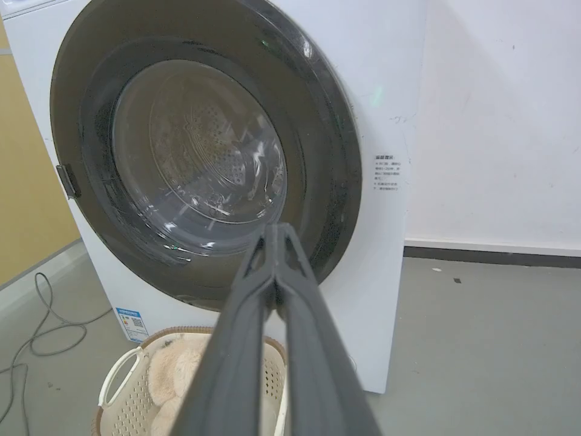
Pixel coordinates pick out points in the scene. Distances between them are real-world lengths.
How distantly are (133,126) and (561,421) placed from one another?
916 mm

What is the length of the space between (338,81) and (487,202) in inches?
29.08

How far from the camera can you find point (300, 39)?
0.31 metres

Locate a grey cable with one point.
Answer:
(48,326)

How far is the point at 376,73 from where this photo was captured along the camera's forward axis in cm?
33.5

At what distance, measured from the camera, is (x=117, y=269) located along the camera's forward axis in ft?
1.97

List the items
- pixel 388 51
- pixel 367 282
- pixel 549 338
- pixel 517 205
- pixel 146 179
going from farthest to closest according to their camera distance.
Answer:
pixel 517 205, pixel 549 338, pixel 146 179, pixel 367 282, pixel 388 51

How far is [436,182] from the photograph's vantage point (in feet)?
2.84

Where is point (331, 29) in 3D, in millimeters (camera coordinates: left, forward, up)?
(-45, 326, 206)

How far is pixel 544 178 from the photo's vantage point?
80.1cm

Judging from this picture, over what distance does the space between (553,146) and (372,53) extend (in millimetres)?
714

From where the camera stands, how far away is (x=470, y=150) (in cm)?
80.7

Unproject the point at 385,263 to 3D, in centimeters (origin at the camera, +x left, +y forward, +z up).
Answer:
(-13.6, 44.2, -6.6)

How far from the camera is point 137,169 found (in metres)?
0.51

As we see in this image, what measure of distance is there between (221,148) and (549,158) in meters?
0.83

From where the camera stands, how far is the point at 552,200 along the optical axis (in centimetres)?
82.2

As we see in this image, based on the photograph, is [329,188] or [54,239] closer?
[329,188]

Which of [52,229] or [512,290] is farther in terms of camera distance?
[52,229]
